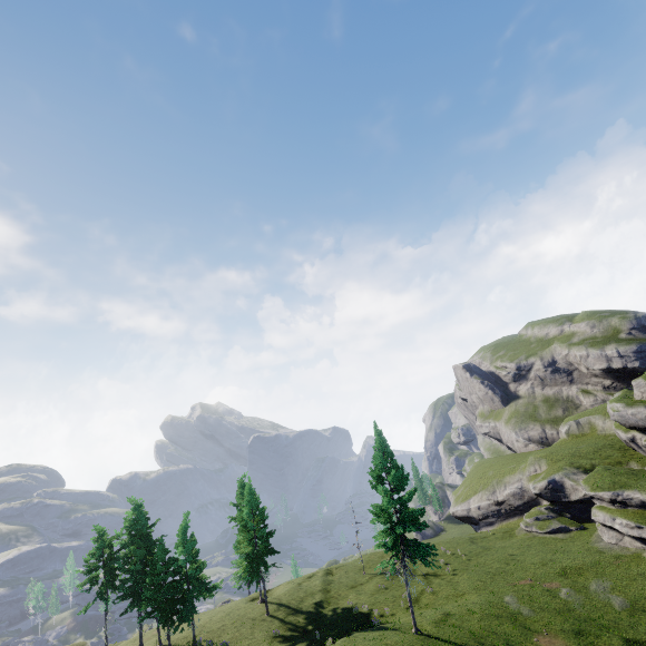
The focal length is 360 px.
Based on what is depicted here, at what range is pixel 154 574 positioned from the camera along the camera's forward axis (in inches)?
1361

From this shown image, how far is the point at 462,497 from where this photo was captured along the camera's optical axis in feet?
187

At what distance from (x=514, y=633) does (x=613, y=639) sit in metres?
6.33

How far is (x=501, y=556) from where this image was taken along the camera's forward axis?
125ft

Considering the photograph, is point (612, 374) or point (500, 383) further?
point (500, 383)

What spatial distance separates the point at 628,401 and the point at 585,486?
11.1 meters

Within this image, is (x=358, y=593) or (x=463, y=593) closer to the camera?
(x=463, y=593)

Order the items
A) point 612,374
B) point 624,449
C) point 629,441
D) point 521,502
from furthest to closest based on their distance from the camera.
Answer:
point 612,374 > point 521,502 > point 624,449 > point 629,441

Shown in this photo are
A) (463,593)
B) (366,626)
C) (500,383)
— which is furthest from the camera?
(500,383)

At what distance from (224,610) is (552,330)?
74866 millimetres

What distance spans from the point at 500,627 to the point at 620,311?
6426cm

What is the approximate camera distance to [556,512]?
4399 cm

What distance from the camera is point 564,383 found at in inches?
2588

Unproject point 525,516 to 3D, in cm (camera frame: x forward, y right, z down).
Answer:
(4530, 2576, 2481)

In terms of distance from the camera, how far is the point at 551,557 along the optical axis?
35.5m

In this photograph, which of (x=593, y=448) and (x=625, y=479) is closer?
(x=625, y=479)

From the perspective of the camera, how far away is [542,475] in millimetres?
47363

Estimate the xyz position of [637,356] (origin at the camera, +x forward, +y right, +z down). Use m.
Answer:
(55.82, 48.69, 5.42)

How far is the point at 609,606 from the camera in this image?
2774 centimetres

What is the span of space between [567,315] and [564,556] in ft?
178

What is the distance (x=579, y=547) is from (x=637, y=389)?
1860 cm

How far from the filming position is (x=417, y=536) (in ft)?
242

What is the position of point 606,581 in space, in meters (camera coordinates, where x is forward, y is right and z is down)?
(29.98, 23.95, 22.00)
